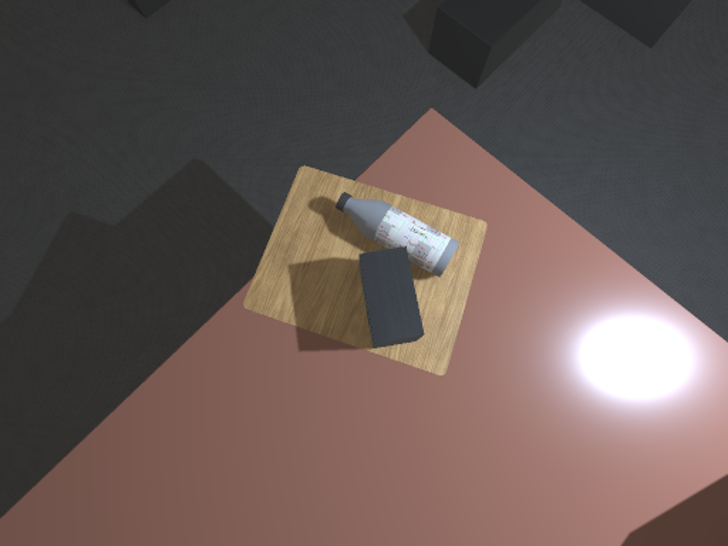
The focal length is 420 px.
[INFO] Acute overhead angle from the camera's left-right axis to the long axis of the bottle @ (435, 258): 31 degrees
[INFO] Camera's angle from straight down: 15 degrees
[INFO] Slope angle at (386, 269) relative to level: 0 degrees
